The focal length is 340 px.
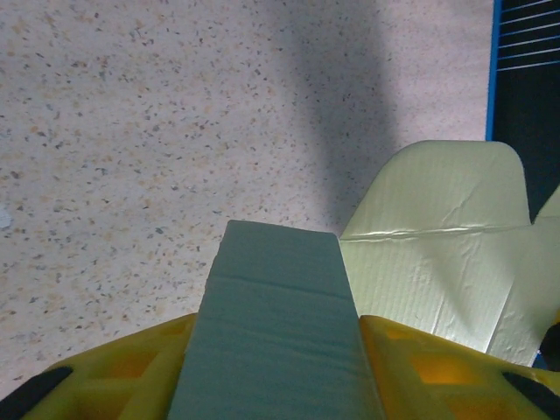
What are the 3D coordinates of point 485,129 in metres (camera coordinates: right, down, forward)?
(0.359, -0.139, 0.591)

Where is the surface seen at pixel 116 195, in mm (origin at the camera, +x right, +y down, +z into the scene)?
(-86, -7, 179)

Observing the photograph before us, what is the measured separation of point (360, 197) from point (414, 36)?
19.2 cm

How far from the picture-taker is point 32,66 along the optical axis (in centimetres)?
14.8

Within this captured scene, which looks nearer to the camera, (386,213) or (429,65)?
(386,213)

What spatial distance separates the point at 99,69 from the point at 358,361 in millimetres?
173

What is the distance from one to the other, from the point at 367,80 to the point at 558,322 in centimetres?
23.8

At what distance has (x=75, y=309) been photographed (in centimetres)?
17.2

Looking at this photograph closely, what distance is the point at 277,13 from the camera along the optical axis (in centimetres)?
23.6

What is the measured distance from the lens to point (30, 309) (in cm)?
15.9

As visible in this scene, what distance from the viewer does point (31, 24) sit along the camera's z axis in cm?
14.6

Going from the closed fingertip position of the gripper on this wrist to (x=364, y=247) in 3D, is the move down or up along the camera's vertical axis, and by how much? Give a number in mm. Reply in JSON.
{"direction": "up", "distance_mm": 19}

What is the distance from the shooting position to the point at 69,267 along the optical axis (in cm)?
16.8

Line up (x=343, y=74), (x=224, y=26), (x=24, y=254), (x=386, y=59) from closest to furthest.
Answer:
(x=24, y=254) → (x=224, y=26) → (x=343, y=74) → (x=386, y=59)

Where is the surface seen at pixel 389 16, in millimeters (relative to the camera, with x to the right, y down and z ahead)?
(108, -189, 330)

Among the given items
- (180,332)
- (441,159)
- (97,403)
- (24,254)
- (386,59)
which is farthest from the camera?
(386,59)

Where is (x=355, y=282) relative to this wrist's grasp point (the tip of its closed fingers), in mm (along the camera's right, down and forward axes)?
(32, -3, 55)

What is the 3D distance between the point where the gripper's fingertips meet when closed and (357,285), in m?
0.07

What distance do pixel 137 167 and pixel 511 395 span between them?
0.18 m

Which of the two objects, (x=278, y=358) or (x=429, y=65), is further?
(x=429, y=65)

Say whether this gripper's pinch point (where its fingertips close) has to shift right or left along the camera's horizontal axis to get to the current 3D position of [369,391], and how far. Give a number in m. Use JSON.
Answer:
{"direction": "right", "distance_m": 0.017}

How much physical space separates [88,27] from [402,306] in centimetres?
20.0

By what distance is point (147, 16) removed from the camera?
177mm

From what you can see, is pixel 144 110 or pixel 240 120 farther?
pixel 240 120

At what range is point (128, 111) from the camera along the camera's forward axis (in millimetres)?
177

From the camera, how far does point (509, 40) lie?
57.0cm

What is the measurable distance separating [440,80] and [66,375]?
479 millimetres
